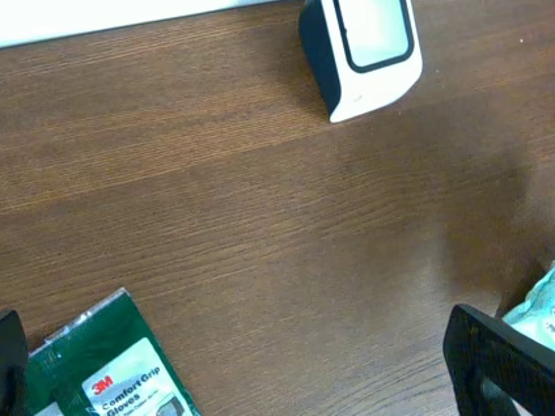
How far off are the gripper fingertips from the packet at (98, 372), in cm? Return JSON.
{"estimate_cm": 29}
